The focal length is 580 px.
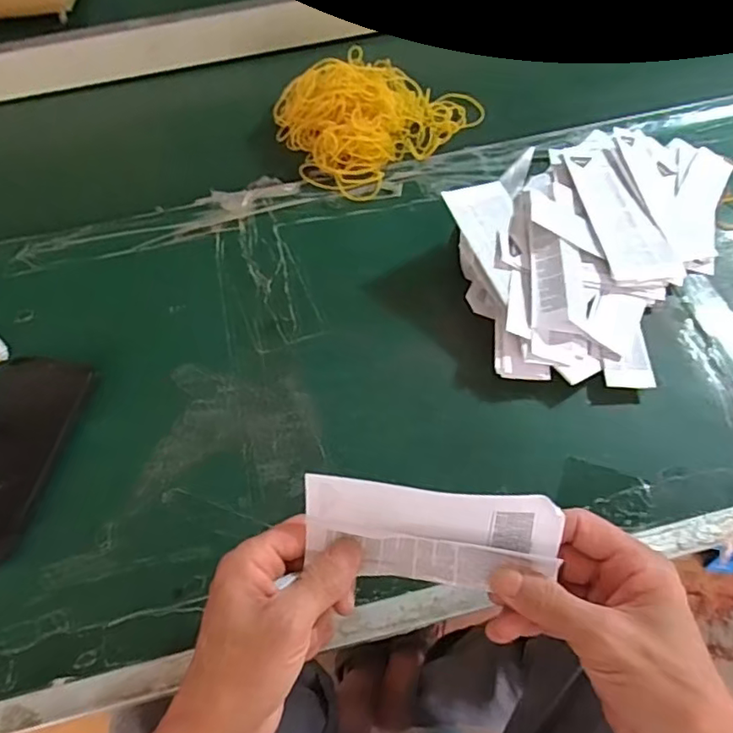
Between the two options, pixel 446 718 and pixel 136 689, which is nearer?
pixel 136 689

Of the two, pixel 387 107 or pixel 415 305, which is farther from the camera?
pixel 387 107

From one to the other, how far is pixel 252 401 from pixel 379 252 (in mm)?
178

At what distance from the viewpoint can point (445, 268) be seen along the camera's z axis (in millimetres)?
509

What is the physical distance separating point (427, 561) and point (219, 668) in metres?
0.123

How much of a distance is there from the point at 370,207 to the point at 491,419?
0.805 ft

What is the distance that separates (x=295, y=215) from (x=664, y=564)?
42.0 centimetres

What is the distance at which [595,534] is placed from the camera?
1.052 ft

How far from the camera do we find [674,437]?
1.395 feet

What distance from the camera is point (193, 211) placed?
562 millimetres

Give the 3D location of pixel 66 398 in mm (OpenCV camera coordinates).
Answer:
(-237, 25, 455)

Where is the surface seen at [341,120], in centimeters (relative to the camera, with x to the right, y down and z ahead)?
(-2.5, -24.3, 56.9)

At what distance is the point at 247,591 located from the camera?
307mm

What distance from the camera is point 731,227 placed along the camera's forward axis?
0.521 metres

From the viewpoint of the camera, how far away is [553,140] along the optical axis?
57.8 cm

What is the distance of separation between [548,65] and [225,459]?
56.6 centimetres

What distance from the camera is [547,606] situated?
0.988 feet

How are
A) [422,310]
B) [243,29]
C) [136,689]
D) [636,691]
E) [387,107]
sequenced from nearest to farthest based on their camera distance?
1. [636,691]
2. [136,689]
3. [422,310]
4. [387,107]
5. [243,29]

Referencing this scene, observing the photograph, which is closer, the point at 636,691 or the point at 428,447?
the point at 636,691

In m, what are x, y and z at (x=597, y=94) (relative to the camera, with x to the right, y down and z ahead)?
(0.251, -0.295, 0.626)

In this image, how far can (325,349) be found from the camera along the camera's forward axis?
18.82 inches

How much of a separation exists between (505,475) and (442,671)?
0.494 meters

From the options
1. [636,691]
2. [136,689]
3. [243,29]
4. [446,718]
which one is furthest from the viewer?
[446,718]
